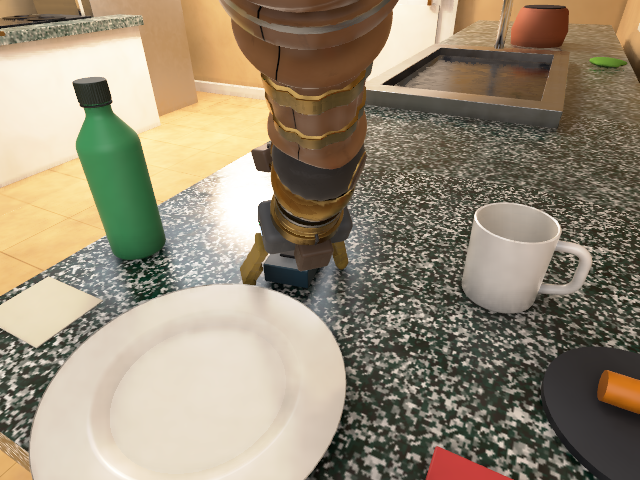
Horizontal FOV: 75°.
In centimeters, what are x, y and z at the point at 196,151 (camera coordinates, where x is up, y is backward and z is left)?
(71.6, -335.8, 99.9)

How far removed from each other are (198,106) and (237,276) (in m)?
4.368

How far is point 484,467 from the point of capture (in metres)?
0.302

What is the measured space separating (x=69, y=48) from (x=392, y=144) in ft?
10.312

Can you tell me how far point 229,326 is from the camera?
0.436m

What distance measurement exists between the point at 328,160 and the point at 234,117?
410.5 cm

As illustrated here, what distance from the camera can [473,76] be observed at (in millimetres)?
1354

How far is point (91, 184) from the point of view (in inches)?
19.24

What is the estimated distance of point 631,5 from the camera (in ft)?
8.719

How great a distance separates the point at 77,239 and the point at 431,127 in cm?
208.5

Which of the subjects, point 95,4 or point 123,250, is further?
point 95,4

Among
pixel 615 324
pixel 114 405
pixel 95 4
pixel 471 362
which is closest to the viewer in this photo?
pixel 114 405

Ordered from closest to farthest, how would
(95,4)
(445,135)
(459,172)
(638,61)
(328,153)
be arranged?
1. (328,153)
2. (459,172)
3. (445,135)
4. (638,61)
5. (95,4)

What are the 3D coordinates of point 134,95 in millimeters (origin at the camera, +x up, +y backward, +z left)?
(1252, -3595, 1607)

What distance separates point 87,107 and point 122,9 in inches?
151.91

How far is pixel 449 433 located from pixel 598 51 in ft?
6.653

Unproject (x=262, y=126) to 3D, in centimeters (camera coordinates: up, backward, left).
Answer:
(105.6, -386.1, 53.5)

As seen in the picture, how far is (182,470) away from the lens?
1.023 feet

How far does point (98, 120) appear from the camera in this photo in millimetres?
461

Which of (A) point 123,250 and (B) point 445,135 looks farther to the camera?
(B) point 445,135

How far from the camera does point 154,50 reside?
12.858 ft

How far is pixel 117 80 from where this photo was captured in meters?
3.418
